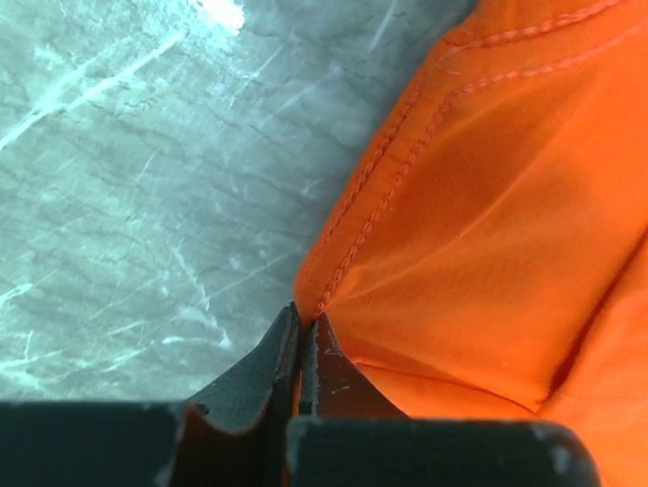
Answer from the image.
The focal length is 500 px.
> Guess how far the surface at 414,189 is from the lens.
13.0 centimetres
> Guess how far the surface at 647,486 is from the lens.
21.8 centimetres
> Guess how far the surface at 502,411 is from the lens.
17.3 centimetres
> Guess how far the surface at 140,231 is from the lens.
14.4 centimetres
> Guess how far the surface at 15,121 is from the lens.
12.4 centimetres
